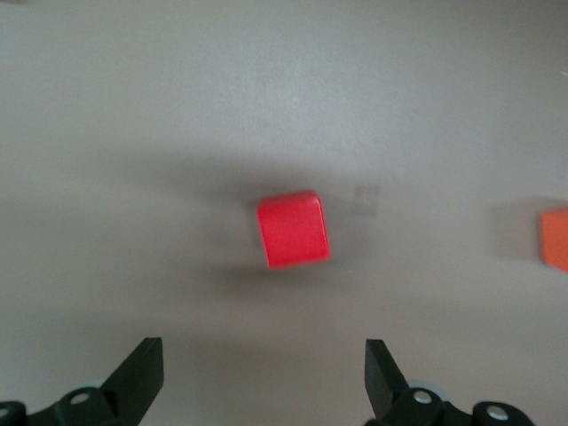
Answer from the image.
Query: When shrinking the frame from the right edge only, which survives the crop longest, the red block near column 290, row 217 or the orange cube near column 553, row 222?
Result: the red block
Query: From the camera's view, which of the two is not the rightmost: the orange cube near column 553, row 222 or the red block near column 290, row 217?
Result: the red block
